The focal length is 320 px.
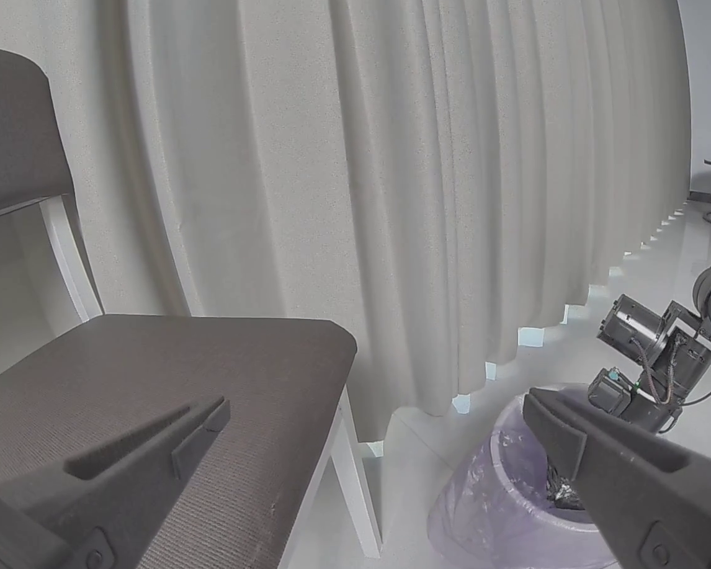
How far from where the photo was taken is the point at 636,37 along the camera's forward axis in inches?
31.75

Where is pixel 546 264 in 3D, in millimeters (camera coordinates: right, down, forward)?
(532, -45, 814)

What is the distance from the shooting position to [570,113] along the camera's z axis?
2.124 ft

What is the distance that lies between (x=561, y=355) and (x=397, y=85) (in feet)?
2.73

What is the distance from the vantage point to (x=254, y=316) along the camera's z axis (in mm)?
487

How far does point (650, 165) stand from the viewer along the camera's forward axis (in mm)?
1088

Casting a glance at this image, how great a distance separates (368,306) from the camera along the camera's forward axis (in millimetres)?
552

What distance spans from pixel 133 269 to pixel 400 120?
0.46 metres

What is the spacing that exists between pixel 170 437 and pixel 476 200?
59.2 cm

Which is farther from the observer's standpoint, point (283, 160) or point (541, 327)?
point (541, 327)

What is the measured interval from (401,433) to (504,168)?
2.043 ft

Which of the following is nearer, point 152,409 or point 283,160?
point 152,409

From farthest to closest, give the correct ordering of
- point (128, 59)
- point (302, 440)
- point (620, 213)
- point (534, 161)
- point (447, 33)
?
point (620, 213)
point (534, 161)
point (447, 33)
point (128, 59)
point (302, 440)

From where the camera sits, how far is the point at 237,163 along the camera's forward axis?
1.386ft

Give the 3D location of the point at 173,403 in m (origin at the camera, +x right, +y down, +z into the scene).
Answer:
(-0.133, 0.090, 0.217)

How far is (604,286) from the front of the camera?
1.09m

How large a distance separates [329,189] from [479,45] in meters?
0.42

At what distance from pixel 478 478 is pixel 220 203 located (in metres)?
0.48

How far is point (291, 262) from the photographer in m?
0.52

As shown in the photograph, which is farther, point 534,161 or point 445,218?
point 534,161

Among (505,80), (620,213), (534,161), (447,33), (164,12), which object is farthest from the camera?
(620,213)

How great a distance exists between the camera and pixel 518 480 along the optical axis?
338 millimetres

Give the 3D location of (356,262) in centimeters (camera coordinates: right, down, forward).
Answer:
(0.1, -3.3, 49.6)
